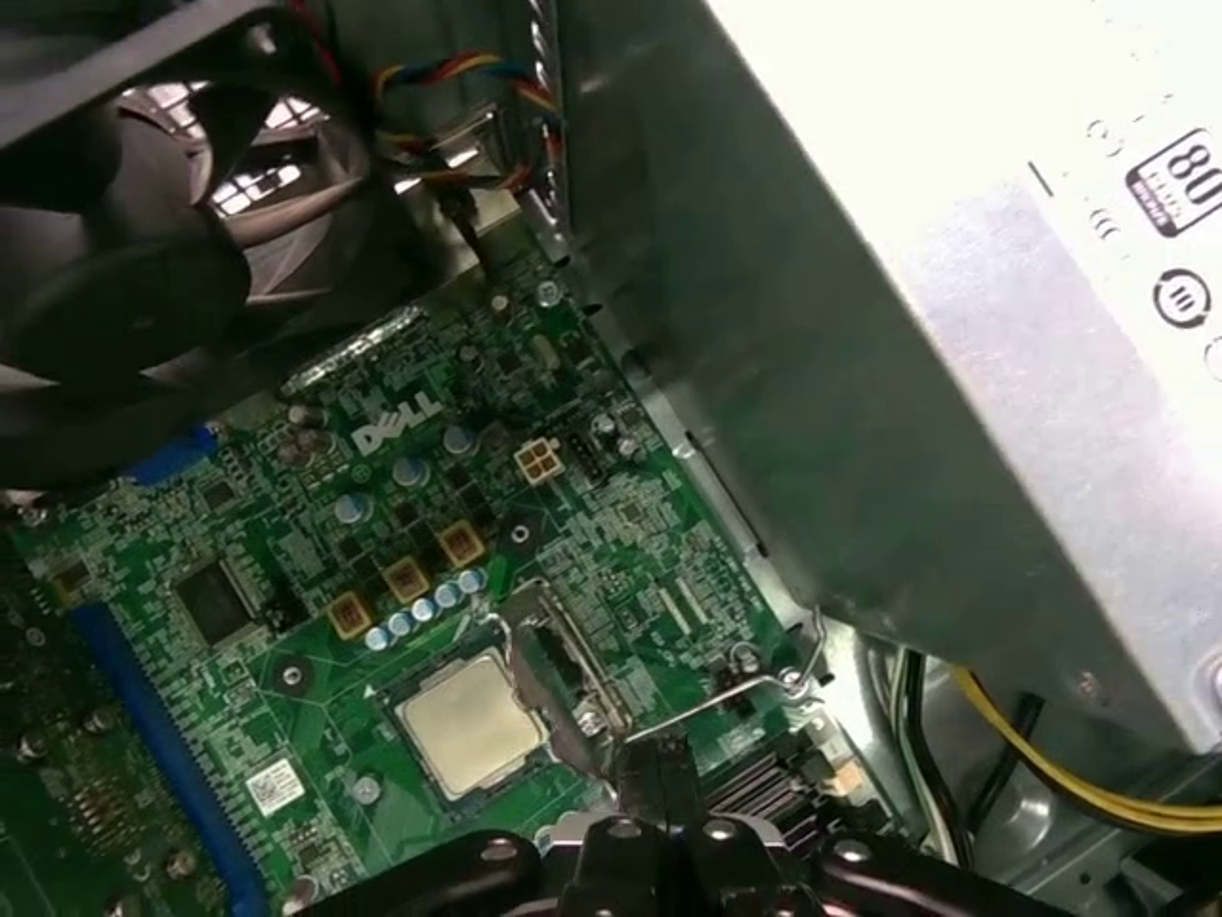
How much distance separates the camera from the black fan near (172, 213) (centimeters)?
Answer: Somewhere near 11.4 cm.
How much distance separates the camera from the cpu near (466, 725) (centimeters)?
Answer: Somewhere near 20.7 cm.
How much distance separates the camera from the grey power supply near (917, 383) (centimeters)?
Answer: Somewhere near 8.8 cm.
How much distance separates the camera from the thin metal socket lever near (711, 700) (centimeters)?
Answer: Somewhere near 21.4 cm.
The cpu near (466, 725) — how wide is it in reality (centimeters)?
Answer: Looks like 3.0 cm.
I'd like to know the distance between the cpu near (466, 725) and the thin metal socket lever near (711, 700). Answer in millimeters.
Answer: I'd say 69 mm.
